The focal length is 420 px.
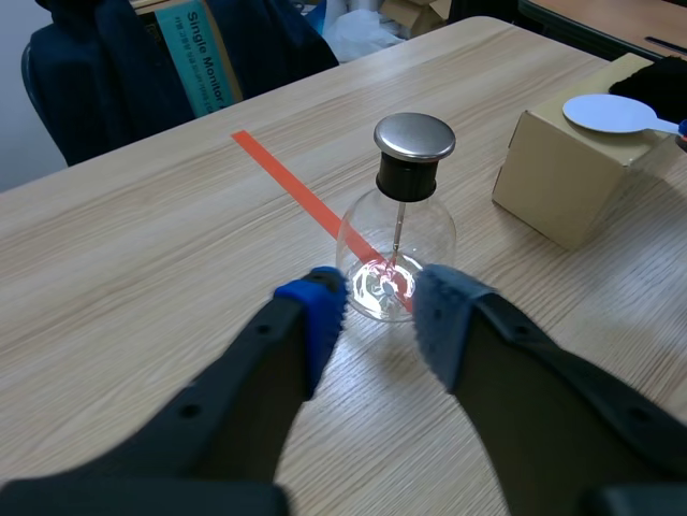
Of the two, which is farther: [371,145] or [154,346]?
[371,145]

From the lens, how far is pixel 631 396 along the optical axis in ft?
0.253

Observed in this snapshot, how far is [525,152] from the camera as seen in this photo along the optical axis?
378 millimetres

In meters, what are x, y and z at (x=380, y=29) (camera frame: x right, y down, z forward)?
(0.171, -1.222, 2.153)

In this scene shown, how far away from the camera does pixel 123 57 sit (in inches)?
19.99

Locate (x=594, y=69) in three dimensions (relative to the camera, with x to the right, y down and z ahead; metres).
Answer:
(0.363, -0.291, 0.614)

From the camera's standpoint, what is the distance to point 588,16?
73.5 centimetres

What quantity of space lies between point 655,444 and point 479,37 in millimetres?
756

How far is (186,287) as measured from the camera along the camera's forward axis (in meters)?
0.375

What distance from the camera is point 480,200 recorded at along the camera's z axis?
440mm

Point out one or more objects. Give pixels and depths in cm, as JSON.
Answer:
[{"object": "flask", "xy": [397, 252], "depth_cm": 30.2}]

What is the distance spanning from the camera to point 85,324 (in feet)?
1.156

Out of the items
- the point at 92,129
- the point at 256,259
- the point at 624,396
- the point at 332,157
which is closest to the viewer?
the point at 624,396

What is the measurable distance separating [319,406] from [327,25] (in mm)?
2350

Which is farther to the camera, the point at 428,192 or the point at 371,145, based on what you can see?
the point at 371,145

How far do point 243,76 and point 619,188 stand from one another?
49.8cm

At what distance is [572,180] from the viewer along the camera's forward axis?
0.355m

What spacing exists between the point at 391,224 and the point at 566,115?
18.9 centimetres
